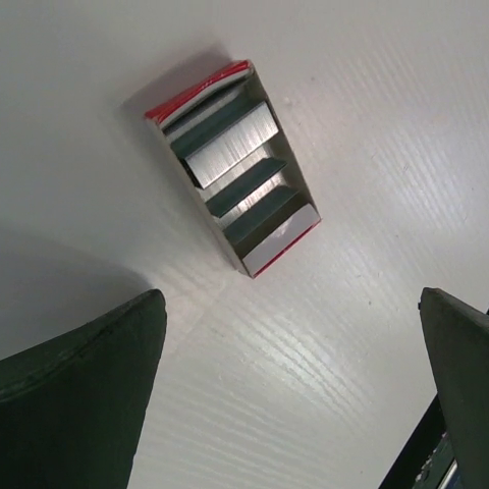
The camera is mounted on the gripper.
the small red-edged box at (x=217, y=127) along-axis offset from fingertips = 4.0 centimetres
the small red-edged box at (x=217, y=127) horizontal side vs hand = left
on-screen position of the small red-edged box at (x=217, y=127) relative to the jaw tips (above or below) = above
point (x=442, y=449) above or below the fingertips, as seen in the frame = below
